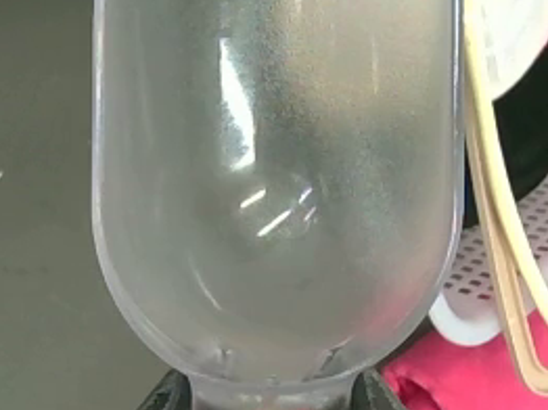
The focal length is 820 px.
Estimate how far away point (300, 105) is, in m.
0.12
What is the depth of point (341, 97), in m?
0.12
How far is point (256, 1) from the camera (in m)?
0.12
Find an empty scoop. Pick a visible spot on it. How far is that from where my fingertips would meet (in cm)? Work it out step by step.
Where the fingertips would meet: pixel (276, 384), depth ≈ 14.9 cm
Empty scoop: pixel (272, 78), depth ≈ 12.5 cm
Ahead = object depth - fingertip depth = 12.5 - 14.9 = -2.4 cm
Right of the fingertips ≈ 0.0 cm
Down from the fingertips ≈ -5.0 cm
Distance = √(ahead² + right² + down²) = √((-2.4)² + 0.0² + (-5.0)²) = 5.5 cm
